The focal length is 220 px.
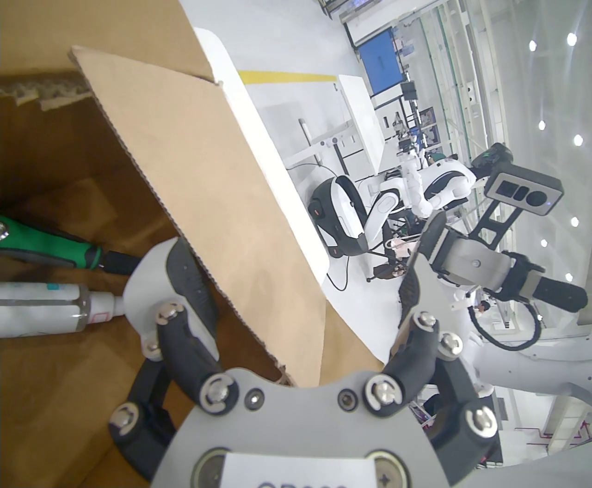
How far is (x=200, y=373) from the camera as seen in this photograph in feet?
0.207

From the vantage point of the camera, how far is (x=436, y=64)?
507.0 cm

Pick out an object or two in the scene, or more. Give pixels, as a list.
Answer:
- white tube (41,309)
- green-handled screwdriver (51,251)

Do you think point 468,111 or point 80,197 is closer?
point 80,197

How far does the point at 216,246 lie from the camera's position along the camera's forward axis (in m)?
0.118

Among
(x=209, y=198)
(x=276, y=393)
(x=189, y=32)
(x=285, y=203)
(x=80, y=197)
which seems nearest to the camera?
(x=276, y=393)

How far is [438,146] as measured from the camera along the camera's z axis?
566.0cm

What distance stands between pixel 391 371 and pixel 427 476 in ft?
0.082

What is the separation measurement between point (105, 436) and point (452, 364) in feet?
0.934

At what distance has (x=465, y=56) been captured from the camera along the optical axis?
4.781 meters

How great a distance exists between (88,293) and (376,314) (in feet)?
10.247

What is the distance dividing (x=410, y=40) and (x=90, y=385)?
753.9 centimetres

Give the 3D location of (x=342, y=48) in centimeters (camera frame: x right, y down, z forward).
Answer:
(82.0, -400.3, 431.4)

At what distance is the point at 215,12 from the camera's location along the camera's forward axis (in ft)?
4.647

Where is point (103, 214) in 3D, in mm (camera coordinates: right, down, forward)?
(-201, -30, 215)

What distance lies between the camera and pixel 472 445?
2.11 inches

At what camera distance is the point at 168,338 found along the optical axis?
2.70 inches

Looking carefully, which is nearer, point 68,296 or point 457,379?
point 457,379
